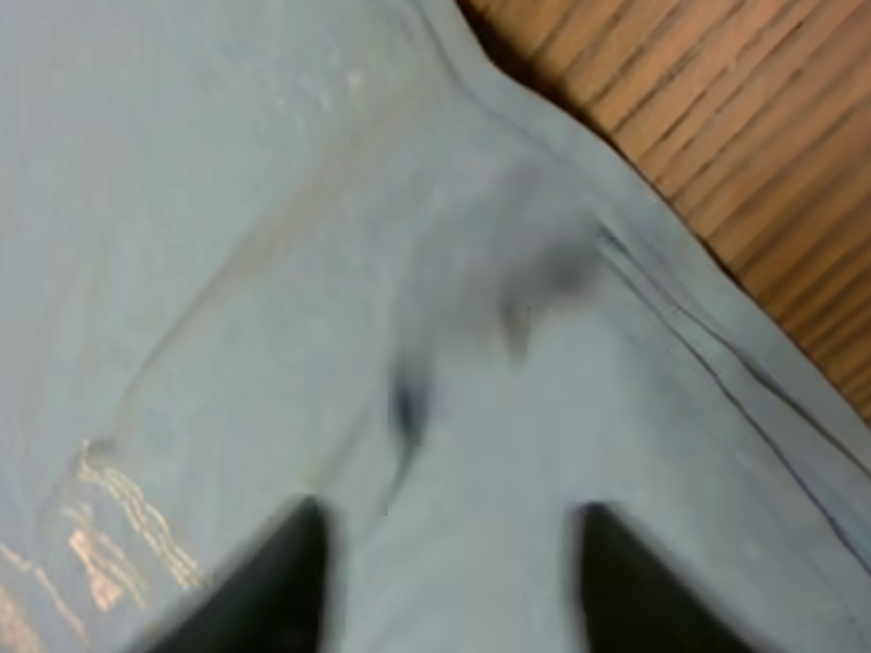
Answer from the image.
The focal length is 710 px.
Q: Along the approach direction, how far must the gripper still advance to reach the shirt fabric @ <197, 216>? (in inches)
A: Approx. 6.1 in
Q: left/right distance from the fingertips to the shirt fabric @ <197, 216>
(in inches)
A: Left by 3.4 in
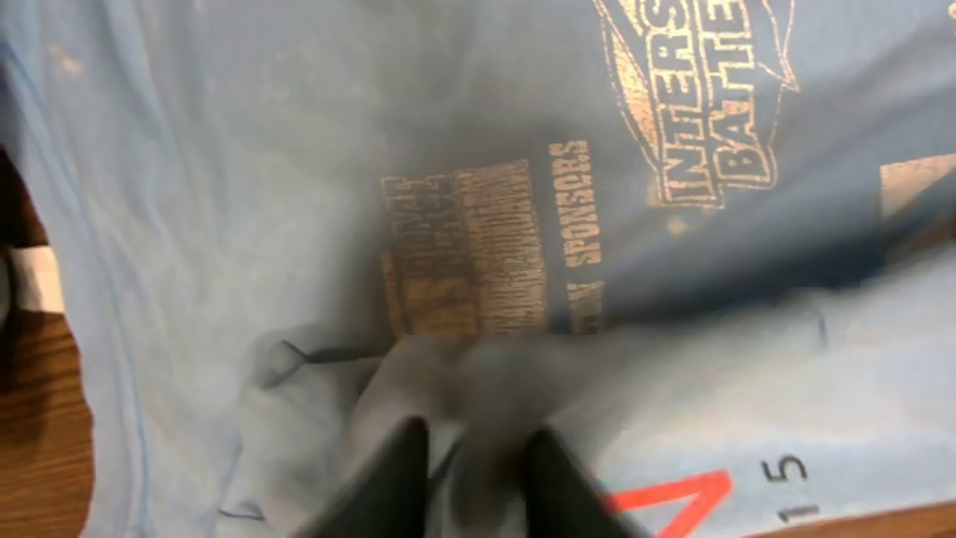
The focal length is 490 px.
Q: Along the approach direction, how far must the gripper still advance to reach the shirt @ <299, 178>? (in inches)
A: Approx. 3.8 in
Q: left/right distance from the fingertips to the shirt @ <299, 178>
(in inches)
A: Left by 2.5 in
